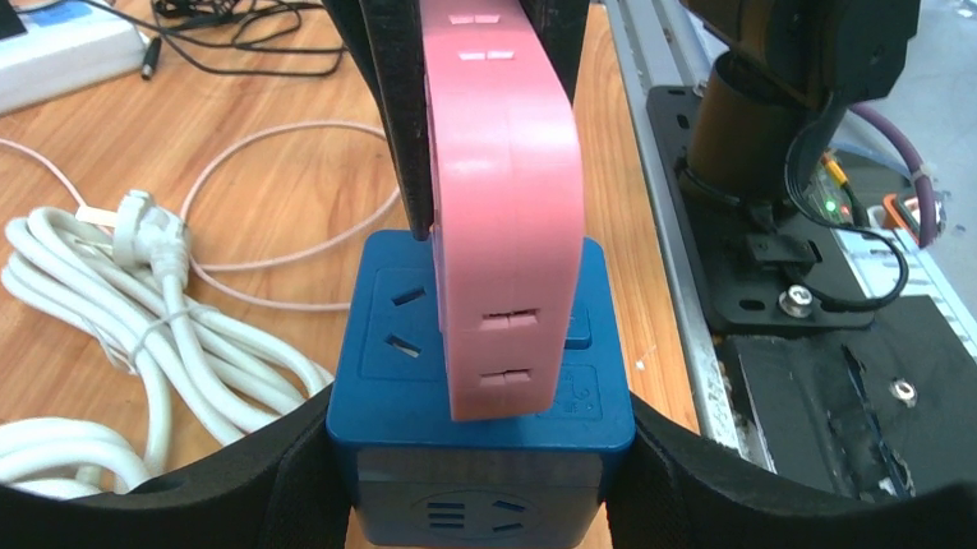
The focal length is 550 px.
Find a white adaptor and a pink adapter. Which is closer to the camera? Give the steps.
White adaptor: at (79, 47), depth ≈ 35.1 cm
Pink adapter: at (508, 233), depth ≈ 6.2 cm
Depths: 6.2 < 35.1
Answer: pink adapter
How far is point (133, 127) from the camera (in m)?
0.34
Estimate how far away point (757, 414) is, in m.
0.21
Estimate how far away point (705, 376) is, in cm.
22.4
